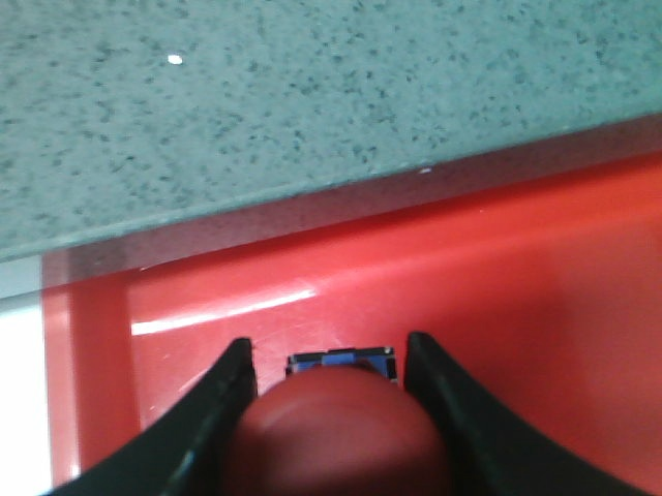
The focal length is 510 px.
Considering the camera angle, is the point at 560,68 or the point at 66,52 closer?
the point at 560,68

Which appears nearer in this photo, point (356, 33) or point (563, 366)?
point (356, 33)

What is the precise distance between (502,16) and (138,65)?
11.4 cm

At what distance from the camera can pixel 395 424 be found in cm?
8.1

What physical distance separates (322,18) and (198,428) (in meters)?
0.130

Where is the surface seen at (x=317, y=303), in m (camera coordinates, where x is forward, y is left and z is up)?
(0.231, 0.005, -0.030)

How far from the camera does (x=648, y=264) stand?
218 mm

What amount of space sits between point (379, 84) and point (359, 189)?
32 mm

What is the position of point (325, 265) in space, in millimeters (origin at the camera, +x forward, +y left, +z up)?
(235, 1, -13)

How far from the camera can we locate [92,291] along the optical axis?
0.224 metres

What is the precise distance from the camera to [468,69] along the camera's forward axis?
151 mm

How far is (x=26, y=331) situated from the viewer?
24.5 cm

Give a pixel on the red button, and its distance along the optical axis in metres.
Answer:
(337, 429), 0.080 metres

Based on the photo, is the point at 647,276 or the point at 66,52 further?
the point at 647,276

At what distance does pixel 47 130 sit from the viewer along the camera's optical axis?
162mm

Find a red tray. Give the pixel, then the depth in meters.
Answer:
[537,269], 0.223 meters

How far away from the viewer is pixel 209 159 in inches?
6.02

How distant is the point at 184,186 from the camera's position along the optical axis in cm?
15.2

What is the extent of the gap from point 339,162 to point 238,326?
114 millimetres
